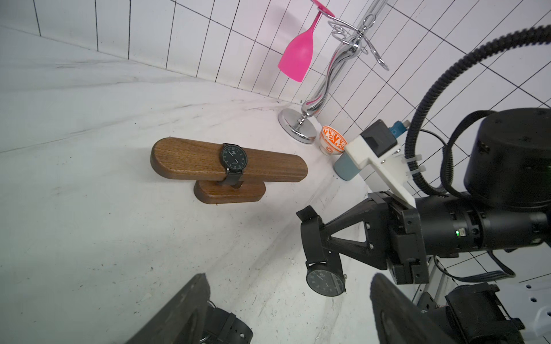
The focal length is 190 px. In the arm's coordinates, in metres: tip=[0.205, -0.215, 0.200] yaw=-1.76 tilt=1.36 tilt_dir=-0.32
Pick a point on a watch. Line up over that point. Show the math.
Watch: pixel (232, 154)
Where the gripper would land: below the picture
Gap right in the picture ≈ -0.031 m
Gap up in the picture ≈ 0.187 m
Picture right, in the arm's axes = (cos(yaw), sin(yaw)) = (cos(-1.76), sin(-1.76)) = (-0.188, -0.982)
Picture up, in the arm's axes = (-sin(yaw), cos(yaw)) = (0.982, -0.188)
Move = gap right * picture right + gap up * picture up = -0.031 * (-0.188, -0.982) + 0.187 * (0.982, -0.188) = (0.189, -0.005) m
Goal = tip + move = (0.205, -0.215) + (0.189, -0.005) = (0.394, -0.220) m
Length of the move = sqrt(0.189^2 + (-0.005)^2) = 0.189 m
Already lined up (within 0.02 m)? 0.189 >= 0.02, so no
